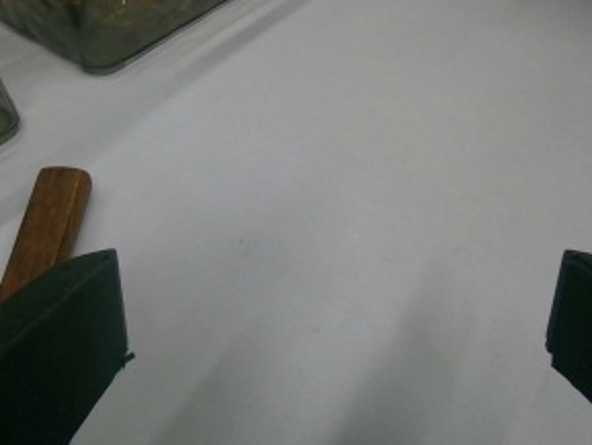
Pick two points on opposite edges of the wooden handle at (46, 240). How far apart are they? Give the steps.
Physical span ≈ 1.6 cm
Opposite edges: (18, 231), (71, 248)
Apparent span = √((71 - 18)² + (248 - 231)²) = 56 px
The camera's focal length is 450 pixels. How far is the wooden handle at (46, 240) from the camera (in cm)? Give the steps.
Depth = focal length × physical span / apparent span = 450 × 1.6 / 56 = 12.9 cm
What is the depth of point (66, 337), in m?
0.071
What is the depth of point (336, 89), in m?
0.206
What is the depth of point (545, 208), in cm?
17.6
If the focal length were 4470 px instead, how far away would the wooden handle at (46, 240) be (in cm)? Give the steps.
Depth = focal length × physical span / apparent span = 4470 × 1.6 / 56 = 127.7 cm
